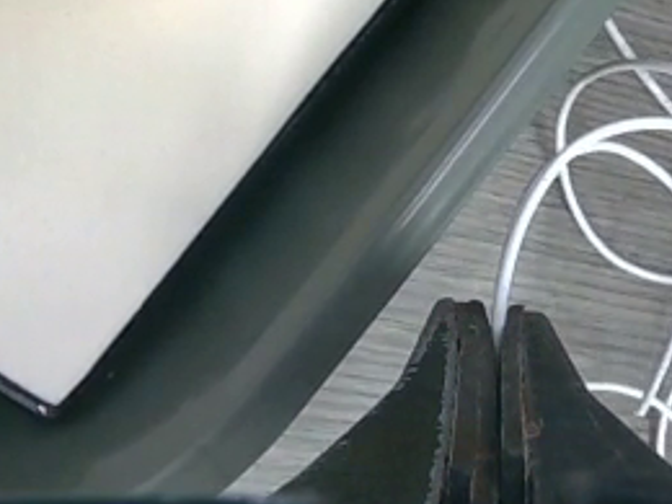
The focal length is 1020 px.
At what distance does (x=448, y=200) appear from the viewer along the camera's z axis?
0.452 ft

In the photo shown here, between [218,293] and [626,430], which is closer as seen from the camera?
[626,430]

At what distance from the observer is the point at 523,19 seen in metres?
0.137

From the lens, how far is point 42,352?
15.6 cm

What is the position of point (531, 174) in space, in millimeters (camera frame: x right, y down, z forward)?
(41, -16, 208)

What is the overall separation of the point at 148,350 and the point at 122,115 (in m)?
0.036

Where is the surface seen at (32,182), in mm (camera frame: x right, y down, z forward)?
(-42, -10, 150)

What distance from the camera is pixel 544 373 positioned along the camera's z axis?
10.8 centimetres

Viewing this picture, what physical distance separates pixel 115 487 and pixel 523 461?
7.9 cm

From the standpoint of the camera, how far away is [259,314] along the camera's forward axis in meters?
0.149

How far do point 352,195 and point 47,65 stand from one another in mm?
45

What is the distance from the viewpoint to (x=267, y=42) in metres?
0.152

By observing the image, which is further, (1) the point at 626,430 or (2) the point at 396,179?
(2) the point at 396,179

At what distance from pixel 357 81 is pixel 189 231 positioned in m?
0.034

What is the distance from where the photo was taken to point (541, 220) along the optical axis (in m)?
0.211

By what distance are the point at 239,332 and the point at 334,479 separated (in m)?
0.068

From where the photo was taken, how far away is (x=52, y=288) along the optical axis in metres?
0.154

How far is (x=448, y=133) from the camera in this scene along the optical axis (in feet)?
0.448

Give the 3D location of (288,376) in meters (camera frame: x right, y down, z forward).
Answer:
(-0.006, 0.017, 0.141)

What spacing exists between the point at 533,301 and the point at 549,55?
0.090 m
